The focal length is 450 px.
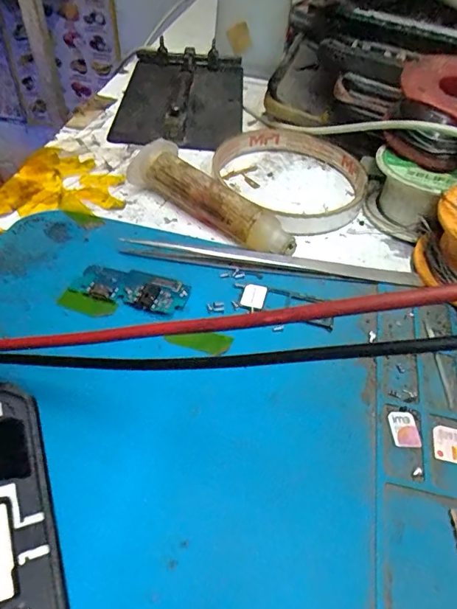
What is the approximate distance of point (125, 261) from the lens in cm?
19.3

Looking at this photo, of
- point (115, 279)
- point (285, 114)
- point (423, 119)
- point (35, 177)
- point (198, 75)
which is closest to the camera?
point (115, 279)

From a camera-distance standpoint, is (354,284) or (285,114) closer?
(354,284)

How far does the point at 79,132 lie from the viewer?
0.892ft

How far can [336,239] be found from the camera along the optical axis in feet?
0.74

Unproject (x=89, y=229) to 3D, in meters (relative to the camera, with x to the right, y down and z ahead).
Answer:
(-0.064, -0.034, 0.206)

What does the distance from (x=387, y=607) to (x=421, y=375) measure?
77 mm

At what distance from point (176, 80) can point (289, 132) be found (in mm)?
104

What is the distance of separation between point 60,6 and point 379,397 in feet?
4.94

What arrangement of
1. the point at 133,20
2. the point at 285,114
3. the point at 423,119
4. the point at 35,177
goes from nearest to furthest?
the point at 423,119 < the point at 35,177 < the point at 285,114 < the point at 133,20

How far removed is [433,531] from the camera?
129 mm

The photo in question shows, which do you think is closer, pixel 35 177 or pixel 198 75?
pixel 35 177

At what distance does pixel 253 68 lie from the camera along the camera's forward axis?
0.34m

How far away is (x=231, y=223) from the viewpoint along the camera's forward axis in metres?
0.20

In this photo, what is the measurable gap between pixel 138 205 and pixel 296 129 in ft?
0.36

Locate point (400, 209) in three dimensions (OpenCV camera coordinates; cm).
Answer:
(8.4, -4.6, 21.9)

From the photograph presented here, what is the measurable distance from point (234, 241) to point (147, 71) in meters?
0.20

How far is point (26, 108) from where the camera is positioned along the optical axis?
146.7 cm

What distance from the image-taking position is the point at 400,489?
0.14m

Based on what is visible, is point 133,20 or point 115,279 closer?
point 115,279

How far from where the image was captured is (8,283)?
181 millimetres

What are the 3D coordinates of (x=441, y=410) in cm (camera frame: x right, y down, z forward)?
(7.4, 3.7, 15.5)

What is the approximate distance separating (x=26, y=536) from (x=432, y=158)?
0.714 ft
